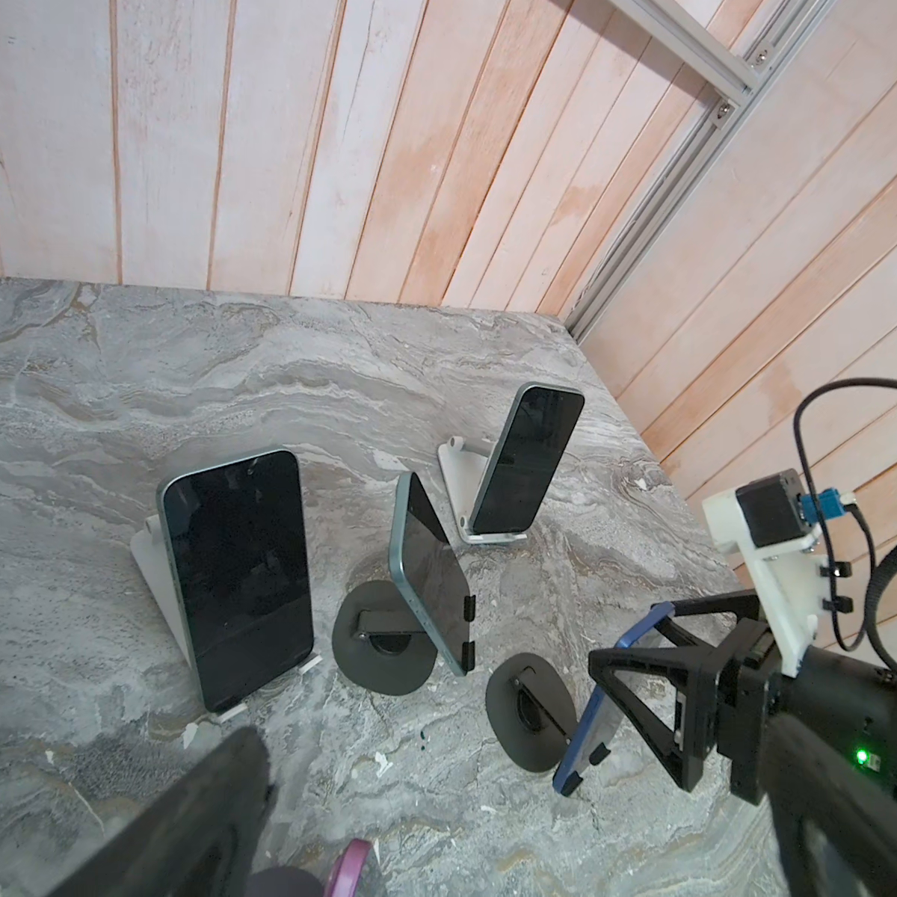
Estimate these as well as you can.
### If this image were projected onto a see-through screen, is the phone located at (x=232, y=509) on the left or right for viewers on the projector's side?
[A] right [B] left
[B]

### Cropping away the half of the image without the phone, which half would be kept, left or right?
[A] right [B] left
[B]

